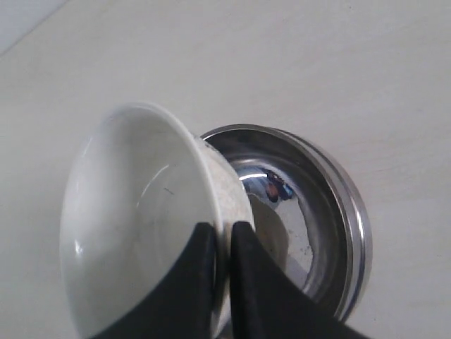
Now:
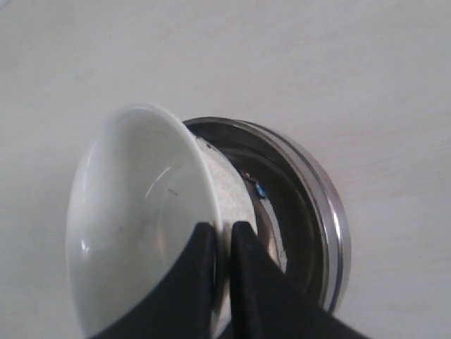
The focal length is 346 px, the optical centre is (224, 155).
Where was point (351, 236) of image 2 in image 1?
[373, 235]
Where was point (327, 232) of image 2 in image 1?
[351, 230]
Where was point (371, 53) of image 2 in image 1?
[392, 64]
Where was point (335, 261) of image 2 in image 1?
[358, 257]
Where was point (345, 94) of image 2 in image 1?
[367, 102]
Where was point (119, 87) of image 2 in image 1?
[149, 94]
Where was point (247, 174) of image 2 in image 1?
[275, 176]
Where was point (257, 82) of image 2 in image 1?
[282, 90]
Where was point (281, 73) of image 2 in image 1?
[305, 82]
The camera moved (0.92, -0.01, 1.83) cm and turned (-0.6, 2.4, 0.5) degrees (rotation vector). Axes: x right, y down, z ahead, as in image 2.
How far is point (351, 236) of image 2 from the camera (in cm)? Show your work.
In image 1: (373, 235)
Lens distortion: small
Without the rotation = (373, 235) rotated by (0.6, -2.4, -0.5) degrees = (356, 229)
Shift in y = 229 − 236 = -7 px, too small to triangulate
Depth ≈ 22.3 cm
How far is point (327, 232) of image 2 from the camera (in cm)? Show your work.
In image 1: (351, 230)
Lens distortion: small
Without the rotation = (351, 230) rotated by (0.6, -2.4, -0.5) degrees = (335, 224)
Shift in x = 335 − 327 = 8 px, too small to triangulate
Depth ≈ 15.9 cm
